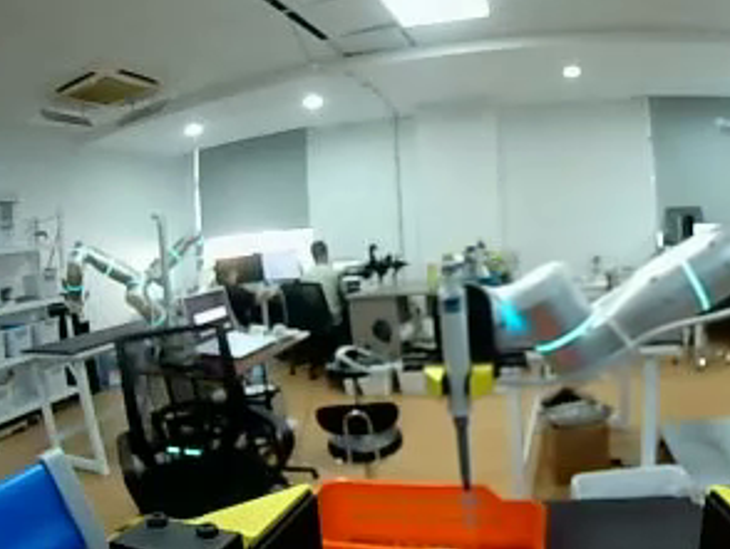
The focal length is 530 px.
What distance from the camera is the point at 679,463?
75.18 inches

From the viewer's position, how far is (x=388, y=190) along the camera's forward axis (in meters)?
5.564

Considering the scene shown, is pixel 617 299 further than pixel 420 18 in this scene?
No

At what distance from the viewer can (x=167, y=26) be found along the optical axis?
2.911 meters

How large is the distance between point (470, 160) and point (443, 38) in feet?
5.724

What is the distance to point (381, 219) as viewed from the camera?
559.7 cm

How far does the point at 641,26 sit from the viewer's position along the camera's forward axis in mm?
3144

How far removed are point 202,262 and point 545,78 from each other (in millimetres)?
3207

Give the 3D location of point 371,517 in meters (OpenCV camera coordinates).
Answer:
(-0.005, 0.323, 0.656)

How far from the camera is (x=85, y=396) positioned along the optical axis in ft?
9.037

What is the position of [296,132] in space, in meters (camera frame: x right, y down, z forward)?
(-0.837, -1.609, 5.923)

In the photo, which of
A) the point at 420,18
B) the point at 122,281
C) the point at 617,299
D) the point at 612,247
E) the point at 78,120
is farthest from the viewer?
the point at 612,247

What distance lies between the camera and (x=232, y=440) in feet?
5.971

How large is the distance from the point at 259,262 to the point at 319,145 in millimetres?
1476

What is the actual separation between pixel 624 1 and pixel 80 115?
4428 millimetres

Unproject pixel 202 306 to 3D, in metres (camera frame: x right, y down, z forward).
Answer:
(-0.762, 0.139, 2.368)

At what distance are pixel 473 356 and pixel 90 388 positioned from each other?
501.8 cm

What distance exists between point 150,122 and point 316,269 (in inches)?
84.48

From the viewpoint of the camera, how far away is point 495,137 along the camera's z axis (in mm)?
5087

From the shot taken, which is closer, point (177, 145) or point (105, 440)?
point (105, 440)

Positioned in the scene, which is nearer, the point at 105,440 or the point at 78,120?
the point at 105,440

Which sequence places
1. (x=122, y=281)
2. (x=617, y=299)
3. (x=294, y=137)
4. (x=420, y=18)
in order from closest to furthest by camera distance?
(x=617, y=299), (x=122, y=281), (x=420, y=18), (x=294, y=137)

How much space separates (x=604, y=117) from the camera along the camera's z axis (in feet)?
15.742
